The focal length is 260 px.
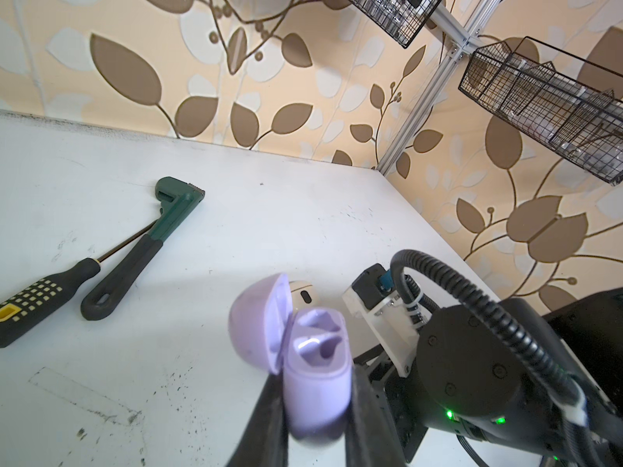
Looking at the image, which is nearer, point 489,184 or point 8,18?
point 8,18

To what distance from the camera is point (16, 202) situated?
0.30 m

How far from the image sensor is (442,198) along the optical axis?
818 millimetres

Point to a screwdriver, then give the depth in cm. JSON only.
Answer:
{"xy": [30, 302], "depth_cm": 22.2}

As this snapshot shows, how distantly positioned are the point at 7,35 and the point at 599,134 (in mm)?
978

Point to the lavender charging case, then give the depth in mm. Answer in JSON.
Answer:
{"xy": [318, 388], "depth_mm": 68}

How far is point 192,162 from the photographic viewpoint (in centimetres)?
49.1

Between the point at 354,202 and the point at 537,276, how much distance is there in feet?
1.60

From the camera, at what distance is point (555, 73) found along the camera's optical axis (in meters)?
0.57

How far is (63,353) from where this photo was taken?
0.23m

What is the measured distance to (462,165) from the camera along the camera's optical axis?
0.77 m

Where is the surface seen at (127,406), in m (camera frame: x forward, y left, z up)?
(0.223, 0.154, -0.135)

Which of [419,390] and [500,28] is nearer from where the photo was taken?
[419,390]

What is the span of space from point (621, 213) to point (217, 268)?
0.80m

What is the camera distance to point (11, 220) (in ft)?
0.94

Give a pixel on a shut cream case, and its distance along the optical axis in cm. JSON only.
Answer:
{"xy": [304, 295], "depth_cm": 35.3}

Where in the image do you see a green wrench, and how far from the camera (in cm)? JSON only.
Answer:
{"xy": [138, 259], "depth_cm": 29.8}

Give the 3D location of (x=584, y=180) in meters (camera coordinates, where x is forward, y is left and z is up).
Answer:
(0.570, -0.613, 0.111)

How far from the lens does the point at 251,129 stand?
620 mm

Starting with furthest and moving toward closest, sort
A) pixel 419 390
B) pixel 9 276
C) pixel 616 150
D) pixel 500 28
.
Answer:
pixel 500 28 > pixel 616 150 > pixel 9 276 > pixel 419 390

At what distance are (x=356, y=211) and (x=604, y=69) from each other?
57.5cm
